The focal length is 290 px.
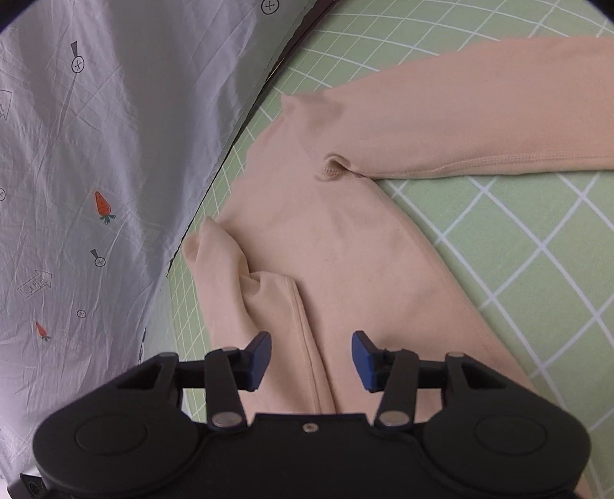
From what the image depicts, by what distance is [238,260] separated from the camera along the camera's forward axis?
26.3 centimetres

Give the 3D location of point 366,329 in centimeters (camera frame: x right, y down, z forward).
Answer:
(3.4, 4.0, 17.8)

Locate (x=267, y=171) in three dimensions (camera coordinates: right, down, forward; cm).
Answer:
(-5.2, -10.7, 30.7)

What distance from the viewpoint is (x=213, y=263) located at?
0.267 meters

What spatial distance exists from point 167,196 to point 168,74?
22.1 centimetres

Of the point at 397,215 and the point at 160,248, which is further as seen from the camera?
the point at 160,248

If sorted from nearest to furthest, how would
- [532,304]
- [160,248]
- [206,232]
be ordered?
1. [532,304]
2. [206,232]
3. [160,248]

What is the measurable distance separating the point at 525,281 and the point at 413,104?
5.90 inches

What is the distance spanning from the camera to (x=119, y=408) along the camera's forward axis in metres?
0.050

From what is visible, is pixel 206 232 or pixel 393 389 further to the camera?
pixel 206 232

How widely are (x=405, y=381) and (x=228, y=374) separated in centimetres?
5.1

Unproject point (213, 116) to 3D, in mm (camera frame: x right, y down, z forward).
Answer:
(-152, -227, 373)

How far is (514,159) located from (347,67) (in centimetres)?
21.4

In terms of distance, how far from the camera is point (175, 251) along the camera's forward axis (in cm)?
53.2

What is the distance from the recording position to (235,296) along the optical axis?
0.227 metres

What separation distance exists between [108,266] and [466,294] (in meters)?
0.653

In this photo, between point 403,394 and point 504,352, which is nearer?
point 403,394

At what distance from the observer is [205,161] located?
429mm

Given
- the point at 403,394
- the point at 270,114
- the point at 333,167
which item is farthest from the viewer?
the point at 270,114

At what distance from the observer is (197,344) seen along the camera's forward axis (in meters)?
0.377

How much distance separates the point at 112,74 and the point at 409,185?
411mm

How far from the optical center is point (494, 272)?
5.02 inches

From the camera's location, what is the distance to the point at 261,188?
1.021 ft
